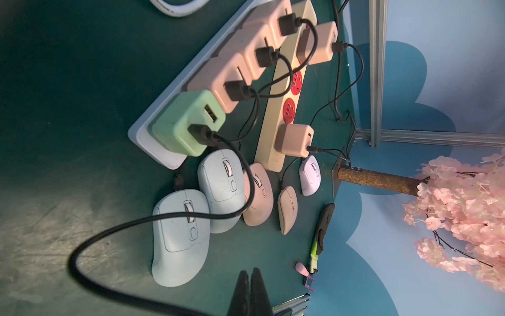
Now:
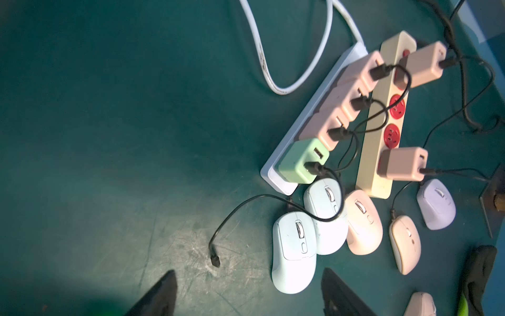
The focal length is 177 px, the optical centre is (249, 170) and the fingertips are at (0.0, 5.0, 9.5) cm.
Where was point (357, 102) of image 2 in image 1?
[263, 53]
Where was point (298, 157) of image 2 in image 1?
[180, 115]
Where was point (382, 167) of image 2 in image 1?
[278, 142]
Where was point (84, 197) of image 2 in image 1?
out of view
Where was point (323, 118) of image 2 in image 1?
[221, 64]
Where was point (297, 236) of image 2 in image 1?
[185, 220]
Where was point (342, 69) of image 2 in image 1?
[250, 10]
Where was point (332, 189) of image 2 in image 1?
[230, 162]
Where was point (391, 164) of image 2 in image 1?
[286, 139]
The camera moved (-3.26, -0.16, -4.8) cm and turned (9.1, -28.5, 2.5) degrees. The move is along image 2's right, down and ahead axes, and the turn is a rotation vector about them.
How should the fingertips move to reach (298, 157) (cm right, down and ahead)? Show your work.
Same point in image 1: (180, 115)
Lens distortion: small
With the camera's turn undone = (180, 115) rotated by (-9.1, 28.5, -2.5) degrees = (271, 148)
Disparity in x = 271 - 298 = -27 px
Pixels from centre = 271 - 249 = 22 px
Depth = (focal length * move right - pixels from centre * move ahead) / disparity = (177 * (-3.26) - 22 * (-4.8)) / (-27) = (-577.02 - (-105.6)) / (-27) = -471.42 / (-27) = 17.5 cm
Right of the camera = (x - centre x) * depth / focal length = (298 - 249) * 17.5 / 177 = 4.8 cm
Down from the camera = (y - centre y) * depth / focal length = (157 - 170) * 17.5 / 177 = -1.3 cm
From the fingertips = (right, down, depth) - fingertips = (4.8, -1.3, 17.5) - (0.0, 5.0, 9.5) = (4.8, -6.3, 8.0) cm
Between the fingers? no
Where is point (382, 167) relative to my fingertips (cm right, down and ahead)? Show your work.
Same point in image 1: (278, 142)
Lens distortion: small
With the camera's turn undone = (278, 142) rotated by (-9.1, 28.5, -2.5) degrees = (384, 164)
Disparity in y = 164 - 167 = -3 px, too small to triangulate
Depth ~ 26.5 cm
Right of the camera = (x - centre x) * depth / focal length = (382 - 249) * 26.5 / 177 = 19.9 cm
Down from the camera = (y - centre y) * depth / focal length = (167 - 170) * 26.5 / 177 = -0.4 cm
From the fingertips = (right, down, depth) - fingertips = (19.9, -0.4, 26.5) - (0.0, 5.0, 9.5) = (19.9, -5.4, 17.0) cm
Between the fingers? no
